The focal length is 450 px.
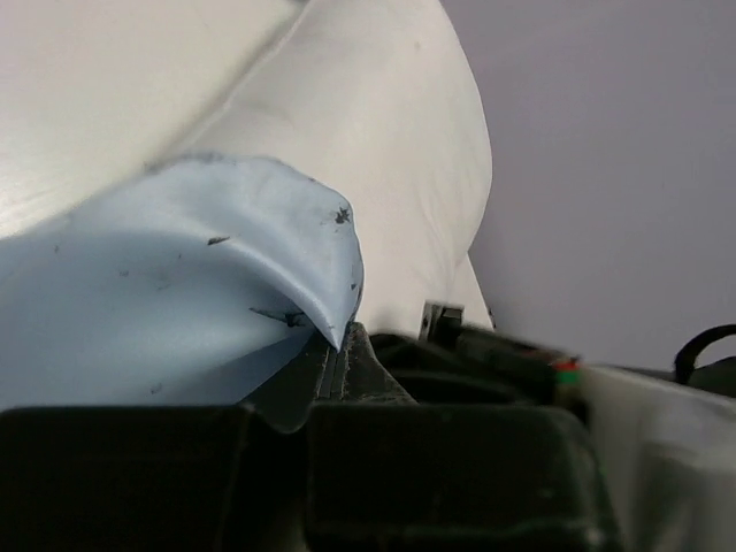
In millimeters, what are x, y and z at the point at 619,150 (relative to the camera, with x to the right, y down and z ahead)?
(364, -182, 626)

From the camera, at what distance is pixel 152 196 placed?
0.546 ft

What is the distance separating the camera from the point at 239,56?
45.3 cm

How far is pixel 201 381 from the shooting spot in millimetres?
155

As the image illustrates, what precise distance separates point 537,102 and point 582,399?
634mm

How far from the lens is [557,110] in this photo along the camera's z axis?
64.3 centimetres

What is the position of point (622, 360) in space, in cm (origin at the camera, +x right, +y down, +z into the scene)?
(46.5, 14.1, 78.9)

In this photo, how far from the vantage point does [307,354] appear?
0.111 meters

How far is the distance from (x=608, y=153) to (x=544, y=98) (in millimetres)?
120

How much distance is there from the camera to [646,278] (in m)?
0.696

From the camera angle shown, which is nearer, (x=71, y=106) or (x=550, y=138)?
(x=71, y=106)

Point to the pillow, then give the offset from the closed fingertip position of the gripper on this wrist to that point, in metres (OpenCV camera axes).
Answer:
(368, 138), offset (0.012, -0.115, 0.165)

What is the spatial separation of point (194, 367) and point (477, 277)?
76.5cm

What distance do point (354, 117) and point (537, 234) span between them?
0.540 meters

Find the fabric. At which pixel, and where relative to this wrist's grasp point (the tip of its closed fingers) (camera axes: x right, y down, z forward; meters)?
(173, 299), offset (-0.059, -0.010, 0.007)

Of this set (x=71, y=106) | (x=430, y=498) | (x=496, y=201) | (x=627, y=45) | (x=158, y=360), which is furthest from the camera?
(x=496, y=201)

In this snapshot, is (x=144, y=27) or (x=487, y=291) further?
(x=487, y=291)

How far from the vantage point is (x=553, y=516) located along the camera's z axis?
0.029m

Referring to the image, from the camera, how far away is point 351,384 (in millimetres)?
91
